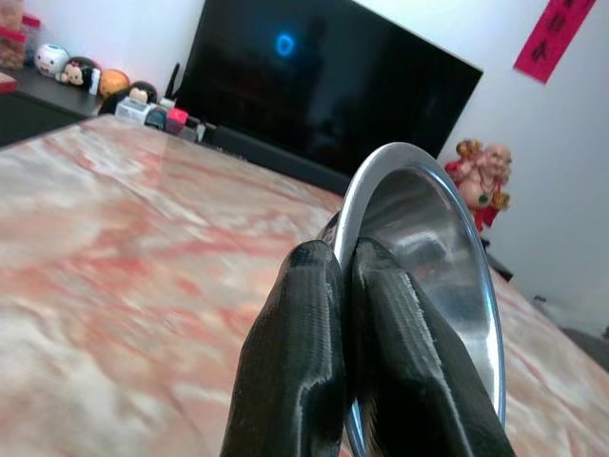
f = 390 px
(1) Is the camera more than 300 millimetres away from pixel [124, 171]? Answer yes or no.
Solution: Yes
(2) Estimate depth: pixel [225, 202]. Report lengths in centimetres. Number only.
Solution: 58.6
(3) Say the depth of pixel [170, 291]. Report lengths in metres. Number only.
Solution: 0.345
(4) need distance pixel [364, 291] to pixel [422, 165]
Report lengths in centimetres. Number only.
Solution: 8.9
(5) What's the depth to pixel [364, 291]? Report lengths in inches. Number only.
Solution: 2.9
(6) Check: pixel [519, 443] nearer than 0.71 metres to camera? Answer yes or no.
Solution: Yes
